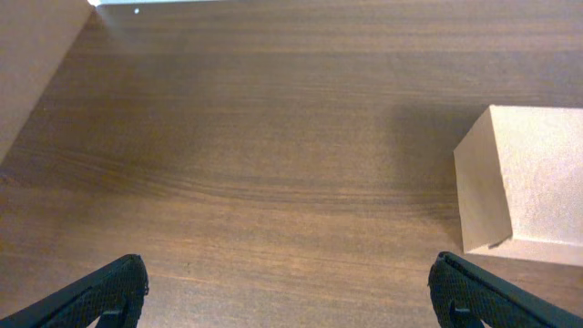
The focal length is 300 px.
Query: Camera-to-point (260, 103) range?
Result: 18.2 inches
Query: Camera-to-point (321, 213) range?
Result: 14.6 inches
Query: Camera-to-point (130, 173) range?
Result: 16.9 inches
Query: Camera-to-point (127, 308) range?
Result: 3.3 inches
